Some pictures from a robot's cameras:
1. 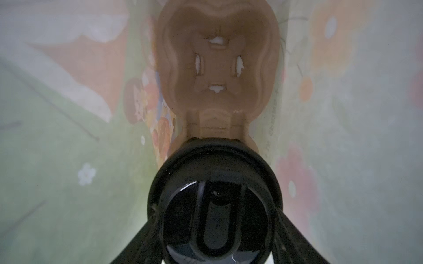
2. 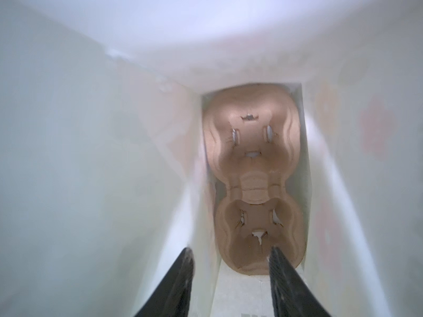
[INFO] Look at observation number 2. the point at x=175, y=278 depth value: 7.3 centimeters
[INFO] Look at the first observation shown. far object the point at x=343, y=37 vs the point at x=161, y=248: the point at x=343, y=37
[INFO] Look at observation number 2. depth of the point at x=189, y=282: 8.6 centimeters
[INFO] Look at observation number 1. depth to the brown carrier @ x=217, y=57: 15.1 centimeters
